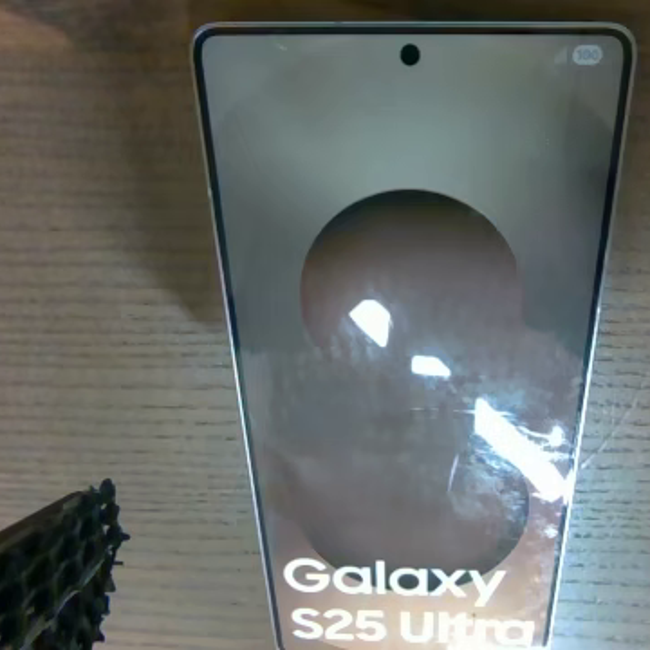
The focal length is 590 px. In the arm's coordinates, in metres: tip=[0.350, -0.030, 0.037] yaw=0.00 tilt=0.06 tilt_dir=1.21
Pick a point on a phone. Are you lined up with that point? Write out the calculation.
Phone: pixel (412, 141)
Spot straight below the gripper: (407, 409)
Offset right in the image ≈ 0.001 m
Offset up in the image ≈ 0.057 m
Image right, in the arm's axes = (cos(yaw), sin(yaw)) = (cos(0.00), sin(0.00)) = (1.000, 0.000)
Image up, in the arm's axes = (-sin(yaw), cos(yaw)) = (0.000, 1.000)
Move = offset right × image right + offset up × image up = 0.001 × (1.000, 0.000) + 0.057 × (0.000, 1.000) = (0.001, 0.057) m
New position = tip + move = (0.350, -0.030) + (0.001, 0.057) = (0.351, 0.027) m
Distance to move = √(0.001² + 0.057²) = 0.057 m
Lined up (within 0.02 m)? 0.057 ≥ 0.02, so no
